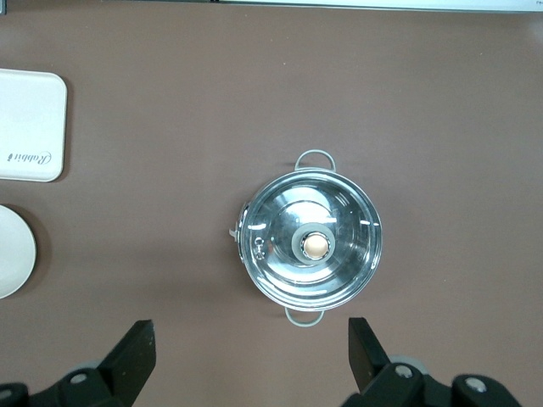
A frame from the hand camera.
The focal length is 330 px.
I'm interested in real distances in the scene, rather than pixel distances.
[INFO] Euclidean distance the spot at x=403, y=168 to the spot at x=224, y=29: 18.5 inches
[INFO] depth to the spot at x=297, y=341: 27.3 inches
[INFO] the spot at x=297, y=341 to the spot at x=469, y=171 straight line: 20.2 inches
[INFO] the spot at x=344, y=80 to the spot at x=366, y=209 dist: 11.2 inches
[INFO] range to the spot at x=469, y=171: 27.2 inches
